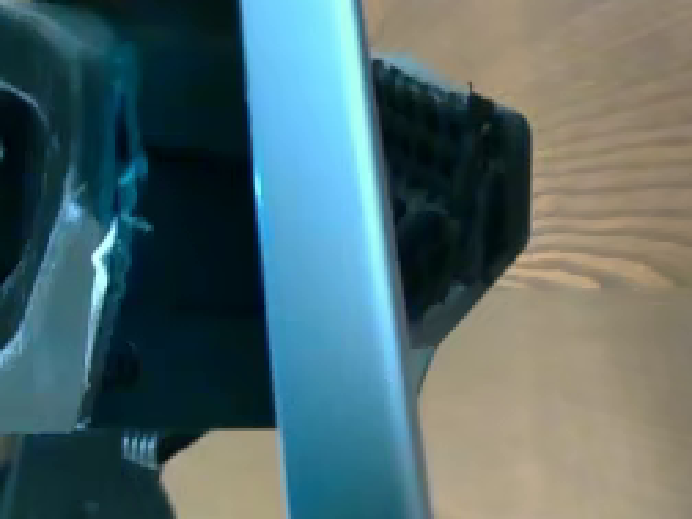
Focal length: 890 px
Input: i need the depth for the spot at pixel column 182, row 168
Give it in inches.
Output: Around 5.9 inches.
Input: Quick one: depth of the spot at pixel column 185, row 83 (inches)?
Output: 5.9 inches, roughly.
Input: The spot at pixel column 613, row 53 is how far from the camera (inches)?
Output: It's 17.1 inches away.
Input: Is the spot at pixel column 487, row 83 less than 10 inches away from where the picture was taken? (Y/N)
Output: N.
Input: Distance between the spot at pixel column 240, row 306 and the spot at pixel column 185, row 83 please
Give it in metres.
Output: The distance is about 0.038 metres.
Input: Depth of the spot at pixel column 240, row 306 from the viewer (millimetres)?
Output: 152 millimetres.
